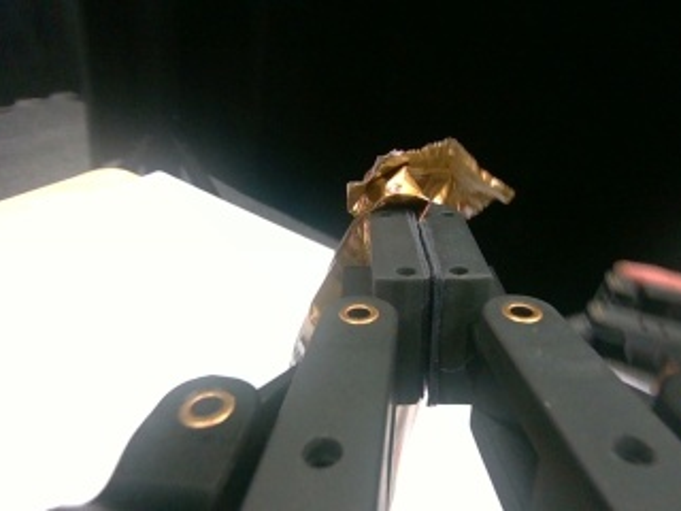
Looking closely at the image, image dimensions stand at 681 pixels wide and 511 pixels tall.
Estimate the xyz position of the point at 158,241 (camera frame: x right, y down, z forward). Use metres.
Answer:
(-0.157, -0.012, 0.415)

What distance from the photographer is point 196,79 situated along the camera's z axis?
1323 mm

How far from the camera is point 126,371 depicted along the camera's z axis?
0.974 ft

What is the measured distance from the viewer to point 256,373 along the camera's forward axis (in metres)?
0.311

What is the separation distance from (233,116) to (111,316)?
1062 mm

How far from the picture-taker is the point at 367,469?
4.9cm

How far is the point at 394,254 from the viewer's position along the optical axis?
93mm

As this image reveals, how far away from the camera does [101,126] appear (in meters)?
1.420

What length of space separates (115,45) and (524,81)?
42.67 inches

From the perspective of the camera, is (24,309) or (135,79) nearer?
(24,309)

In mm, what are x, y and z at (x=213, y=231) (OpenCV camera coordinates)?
(-117, -23, 444)

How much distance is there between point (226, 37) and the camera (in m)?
1.207

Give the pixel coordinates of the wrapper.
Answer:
(424, 182)

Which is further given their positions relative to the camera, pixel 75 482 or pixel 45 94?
pixel 45 94

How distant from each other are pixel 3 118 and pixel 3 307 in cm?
216.1

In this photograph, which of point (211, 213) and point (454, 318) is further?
point (211, 213)

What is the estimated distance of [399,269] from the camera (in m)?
0.088

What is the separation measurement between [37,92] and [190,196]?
7.297 ft
